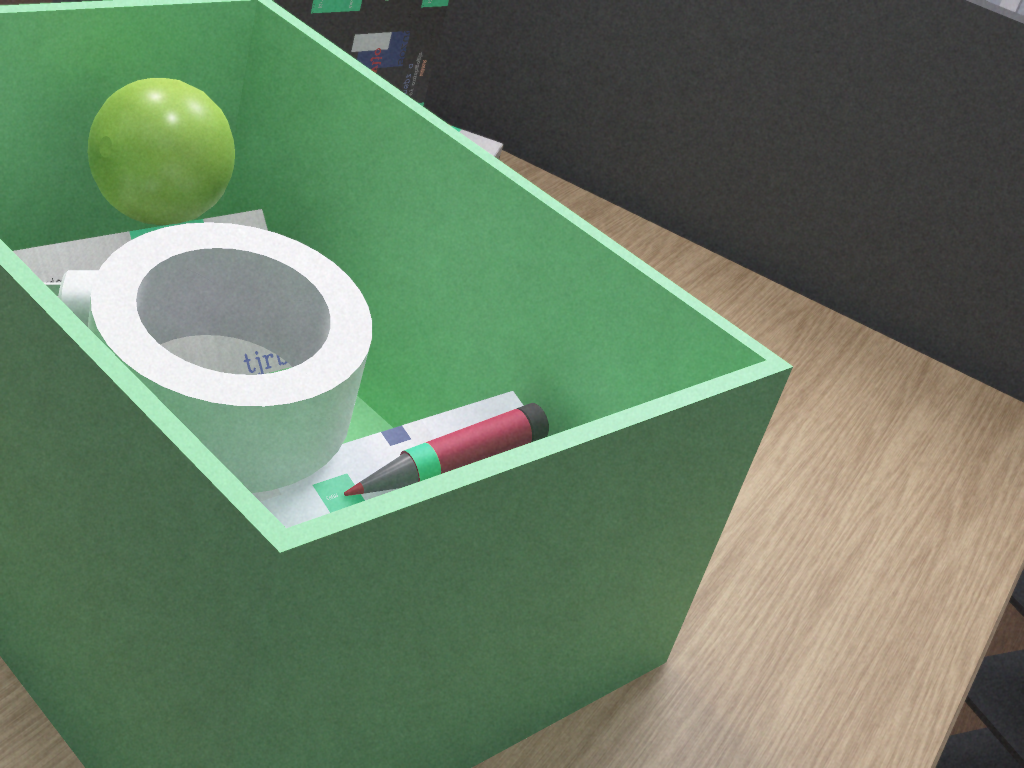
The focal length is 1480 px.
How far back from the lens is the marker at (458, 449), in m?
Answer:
The depth is 0.622 metres.
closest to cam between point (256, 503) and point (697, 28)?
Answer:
Point (256, 503) sits closer.
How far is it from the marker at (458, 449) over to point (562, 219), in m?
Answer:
About 0.123 metres, straight-line.
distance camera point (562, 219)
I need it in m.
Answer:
0.672 metres or so.
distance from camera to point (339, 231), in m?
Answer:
It's 0.790 metres away.
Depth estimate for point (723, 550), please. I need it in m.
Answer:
Roughly 0.784 metres from the viewpoint.
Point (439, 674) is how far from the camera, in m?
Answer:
About 0.546 metres.
